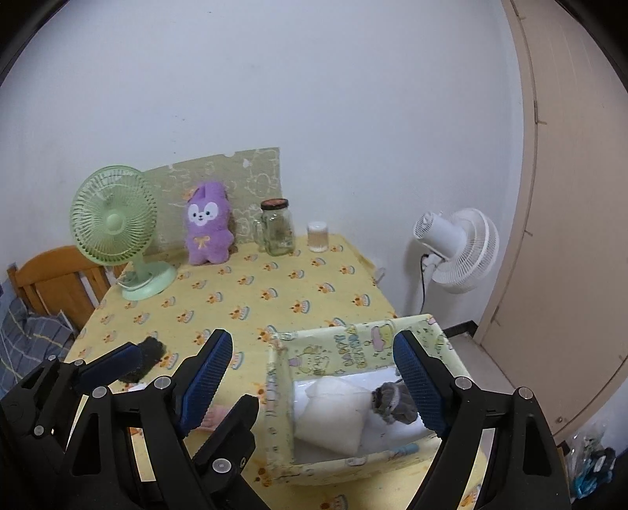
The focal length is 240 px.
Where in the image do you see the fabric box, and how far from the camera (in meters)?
(355, 349), 0.271 meters

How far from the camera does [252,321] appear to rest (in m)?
0.419

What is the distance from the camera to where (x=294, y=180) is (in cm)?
66.0

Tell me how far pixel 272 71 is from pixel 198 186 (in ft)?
1.278

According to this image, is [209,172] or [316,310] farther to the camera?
[209,172]

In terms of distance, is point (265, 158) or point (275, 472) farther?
point (265, 158)

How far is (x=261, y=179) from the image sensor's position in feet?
2.104

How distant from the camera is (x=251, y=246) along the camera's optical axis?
697 millimetres

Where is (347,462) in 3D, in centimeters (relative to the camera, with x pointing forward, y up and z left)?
(13.2, -13.9, -2.6)

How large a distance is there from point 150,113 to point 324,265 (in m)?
0.663

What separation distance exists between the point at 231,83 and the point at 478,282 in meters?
0.888

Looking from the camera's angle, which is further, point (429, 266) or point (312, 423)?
point (429, 266)

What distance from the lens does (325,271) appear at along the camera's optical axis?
556mm

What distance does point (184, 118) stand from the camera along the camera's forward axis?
50.4cm

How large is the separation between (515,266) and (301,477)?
1.223 metres

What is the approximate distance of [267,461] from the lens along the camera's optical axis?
135 millimetres

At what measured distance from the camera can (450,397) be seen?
0.208ft

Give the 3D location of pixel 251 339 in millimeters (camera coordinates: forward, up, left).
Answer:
(381, -116, 100)
